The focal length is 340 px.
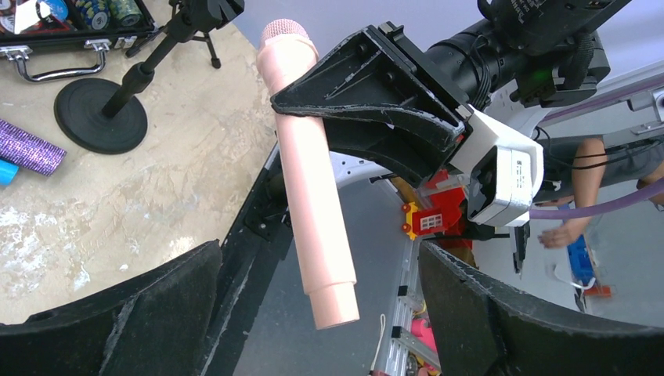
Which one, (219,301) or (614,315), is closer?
(219,301)

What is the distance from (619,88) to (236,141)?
2.339 ft

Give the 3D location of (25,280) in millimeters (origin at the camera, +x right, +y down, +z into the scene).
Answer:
(-349, 100, 373)

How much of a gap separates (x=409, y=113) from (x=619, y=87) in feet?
2.06

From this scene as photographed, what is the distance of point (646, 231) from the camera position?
90.99 inches

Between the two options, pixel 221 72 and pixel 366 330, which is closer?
pixel 221 72

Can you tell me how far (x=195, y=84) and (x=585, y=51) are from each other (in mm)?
573

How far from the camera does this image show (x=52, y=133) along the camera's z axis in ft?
1.39

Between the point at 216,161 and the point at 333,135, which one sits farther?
the point at 216,161

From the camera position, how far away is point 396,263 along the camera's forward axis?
94.4 cm

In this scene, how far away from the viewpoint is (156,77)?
1.801ft

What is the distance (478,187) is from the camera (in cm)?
22.3

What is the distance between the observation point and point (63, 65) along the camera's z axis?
0.45m

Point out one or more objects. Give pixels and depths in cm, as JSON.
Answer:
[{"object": "microphone", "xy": [309, 180], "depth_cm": 20.8}]

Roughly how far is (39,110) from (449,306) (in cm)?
53.6

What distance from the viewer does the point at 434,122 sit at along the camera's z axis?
0.20 m

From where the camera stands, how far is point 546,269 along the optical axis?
8.010ft

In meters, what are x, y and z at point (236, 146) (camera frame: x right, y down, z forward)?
(-0.191, -0.085, 0.641)
